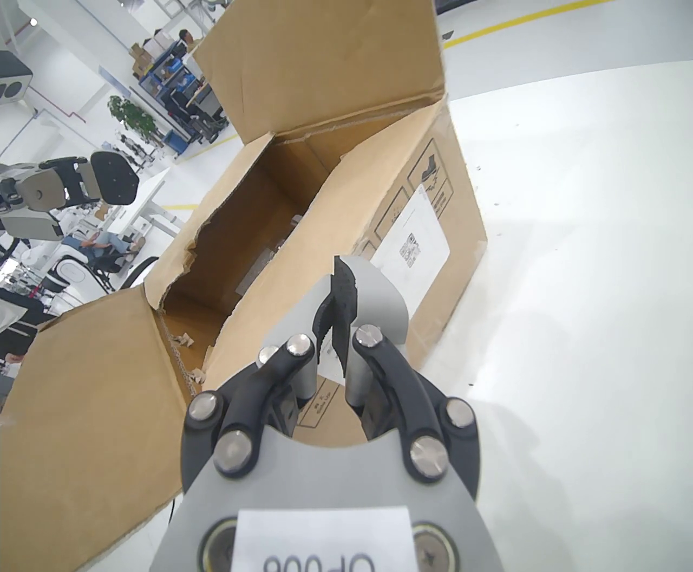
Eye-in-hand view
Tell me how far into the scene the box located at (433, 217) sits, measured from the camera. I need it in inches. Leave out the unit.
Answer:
7.1
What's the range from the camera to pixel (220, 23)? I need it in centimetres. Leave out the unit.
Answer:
22.5
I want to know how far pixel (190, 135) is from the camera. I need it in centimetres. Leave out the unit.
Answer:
496.8
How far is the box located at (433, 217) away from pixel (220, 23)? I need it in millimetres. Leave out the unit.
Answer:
269
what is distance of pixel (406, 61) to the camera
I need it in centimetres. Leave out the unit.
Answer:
14.8
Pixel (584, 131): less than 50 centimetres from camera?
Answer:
yes
